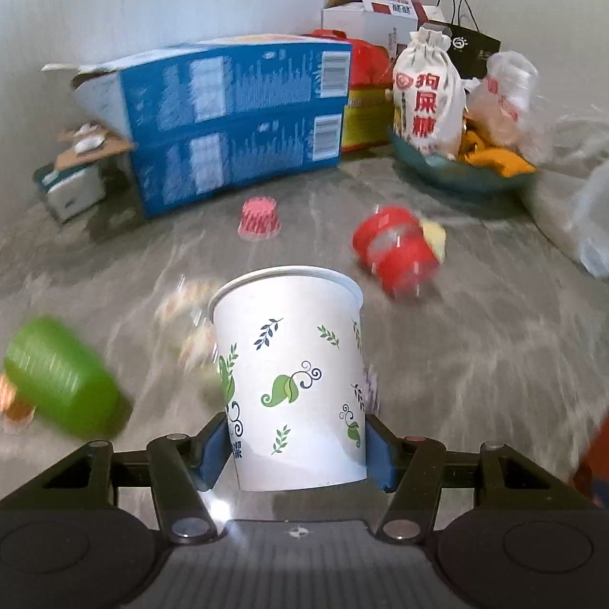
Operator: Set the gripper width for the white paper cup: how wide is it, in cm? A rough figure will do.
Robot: Close to 5 centimeters.
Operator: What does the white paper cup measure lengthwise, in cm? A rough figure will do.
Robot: Maybe 8 centimeters.
